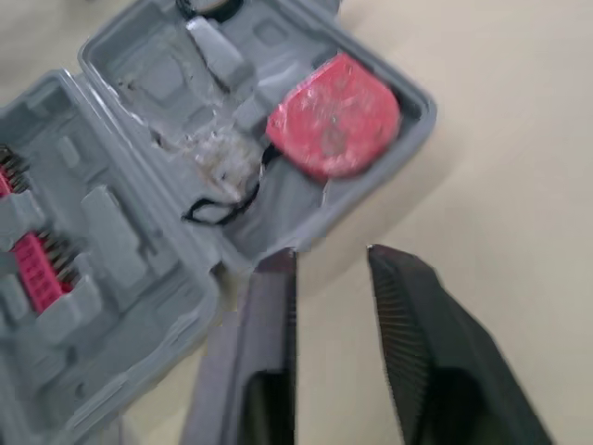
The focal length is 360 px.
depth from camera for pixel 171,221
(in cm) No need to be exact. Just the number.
18
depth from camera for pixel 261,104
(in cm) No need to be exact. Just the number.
20
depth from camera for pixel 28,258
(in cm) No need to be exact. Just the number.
20
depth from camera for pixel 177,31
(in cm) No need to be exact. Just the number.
25
